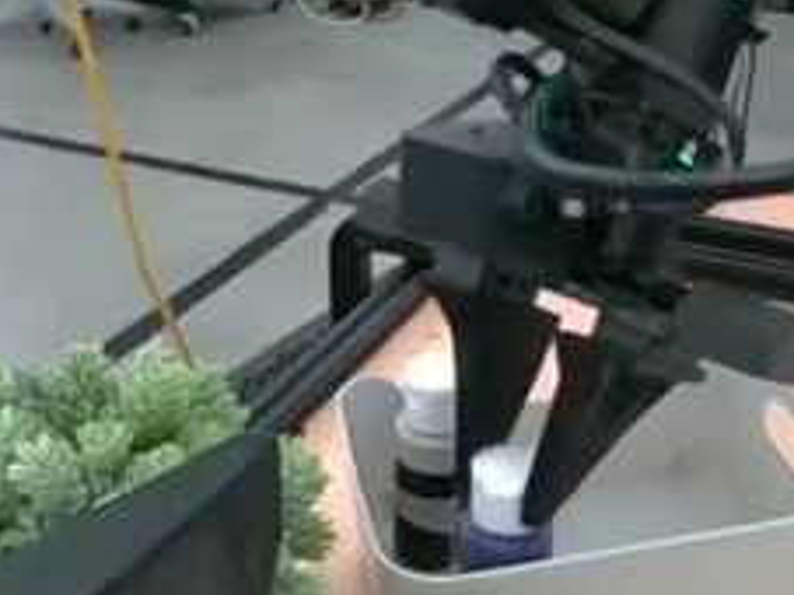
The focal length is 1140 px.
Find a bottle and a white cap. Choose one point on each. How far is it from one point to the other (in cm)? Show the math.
Bottle: at (505, 540), depth: about 39.8 cm
White cap: at (505, 463), depth: about 40.2 cm
Difference across the image: about 2.6 cm
Depth difference = 40.2 - 39.8 = 0.4 cm
Total distance = sqrt(difference across the image^2 + depth difference^2) = sqrt(2.6^2 + 0.4^2) = 2.6 cm
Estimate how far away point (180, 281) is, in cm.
251.9
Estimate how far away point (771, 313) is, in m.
0.342
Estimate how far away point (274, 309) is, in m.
2.436
